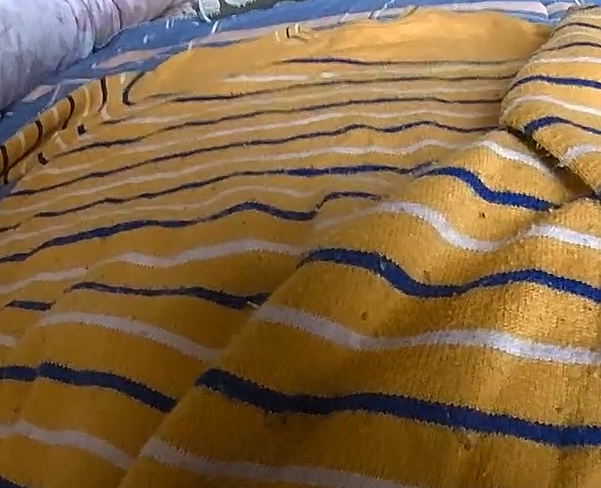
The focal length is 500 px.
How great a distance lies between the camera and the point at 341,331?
11.7 cm

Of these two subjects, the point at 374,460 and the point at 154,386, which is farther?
the point at 154,386

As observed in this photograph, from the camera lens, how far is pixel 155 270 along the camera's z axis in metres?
0.172

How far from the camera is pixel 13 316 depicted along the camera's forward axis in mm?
185

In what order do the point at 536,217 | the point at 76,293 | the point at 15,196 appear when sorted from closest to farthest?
the point at 536,217 → the point at 76,293 → the point at 15,196

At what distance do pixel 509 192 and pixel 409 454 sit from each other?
0.093 m

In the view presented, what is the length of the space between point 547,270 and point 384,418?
61 millimetres

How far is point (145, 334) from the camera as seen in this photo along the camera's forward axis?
14.5 centimetres

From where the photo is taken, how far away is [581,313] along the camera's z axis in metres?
0.110

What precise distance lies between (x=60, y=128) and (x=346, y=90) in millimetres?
275

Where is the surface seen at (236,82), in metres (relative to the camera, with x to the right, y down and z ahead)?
(-0.052, -0.120, 0.353)

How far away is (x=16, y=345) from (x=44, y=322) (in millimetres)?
17

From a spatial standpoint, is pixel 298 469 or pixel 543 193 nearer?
pixel 298 469

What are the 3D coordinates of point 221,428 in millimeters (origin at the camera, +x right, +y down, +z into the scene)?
(-19, 39, 103)

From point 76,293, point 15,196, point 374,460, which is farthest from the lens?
point 15,196

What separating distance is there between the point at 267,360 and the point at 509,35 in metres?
0.358

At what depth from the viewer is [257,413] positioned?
10.5cm

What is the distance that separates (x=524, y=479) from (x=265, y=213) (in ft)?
0.417

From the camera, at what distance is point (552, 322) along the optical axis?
0.361ft

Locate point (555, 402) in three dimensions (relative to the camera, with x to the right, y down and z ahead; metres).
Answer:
(0.056, 0.034, 0.095)

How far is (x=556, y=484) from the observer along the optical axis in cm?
8.1

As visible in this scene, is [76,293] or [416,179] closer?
[416,179]

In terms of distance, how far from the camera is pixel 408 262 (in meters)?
0.129
